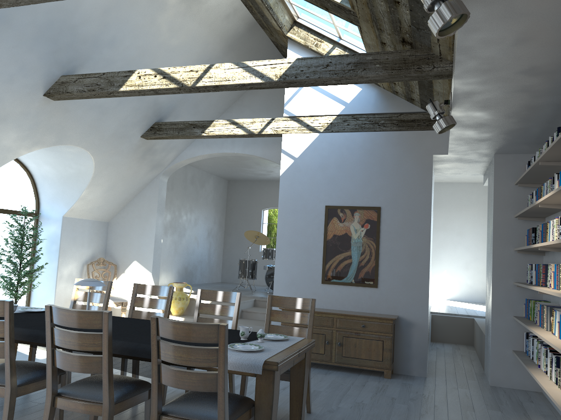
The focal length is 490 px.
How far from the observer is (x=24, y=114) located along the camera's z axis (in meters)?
5.79

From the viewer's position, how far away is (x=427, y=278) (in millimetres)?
6046

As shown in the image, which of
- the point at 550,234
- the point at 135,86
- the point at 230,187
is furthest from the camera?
the point at 230,187

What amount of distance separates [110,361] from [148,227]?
6.16 metres

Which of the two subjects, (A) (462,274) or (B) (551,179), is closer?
(B) (551,179)

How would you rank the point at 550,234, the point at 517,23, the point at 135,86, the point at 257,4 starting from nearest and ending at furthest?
the point at 517,23 → the point at 550,234 → the point at 135,86 → the point at 257,4

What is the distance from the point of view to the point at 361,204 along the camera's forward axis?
21.0 ft

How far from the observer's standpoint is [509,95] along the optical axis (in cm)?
389

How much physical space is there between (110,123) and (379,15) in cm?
422

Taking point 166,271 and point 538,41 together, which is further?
point 166,271

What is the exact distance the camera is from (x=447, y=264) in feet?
39.5

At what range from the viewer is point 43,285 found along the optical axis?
7.98m

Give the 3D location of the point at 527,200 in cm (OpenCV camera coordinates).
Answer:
(294, -11, 579)

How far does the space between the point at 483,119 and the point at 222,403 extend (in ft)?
11.5

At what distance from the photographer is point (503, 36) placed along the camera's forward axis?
2.91 meters

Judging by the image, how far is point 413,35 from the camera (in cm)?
426

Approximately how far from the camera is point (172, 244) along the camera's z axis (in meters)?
11.3

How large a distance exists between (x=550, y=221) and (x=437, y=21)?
9.17ft

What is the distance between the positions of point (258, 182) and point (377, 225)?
784 cm

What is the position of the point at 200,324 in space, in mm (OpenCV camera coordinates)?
(-429, 615, 2614)

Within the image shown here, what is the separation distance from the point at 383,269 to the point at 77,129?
14.7 ft

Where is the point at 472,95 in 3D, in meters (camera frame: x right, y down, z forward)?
(1.56, -0.93, 3.94)

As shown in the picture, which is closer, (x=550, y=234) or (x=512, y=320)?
(x=550, y=234)
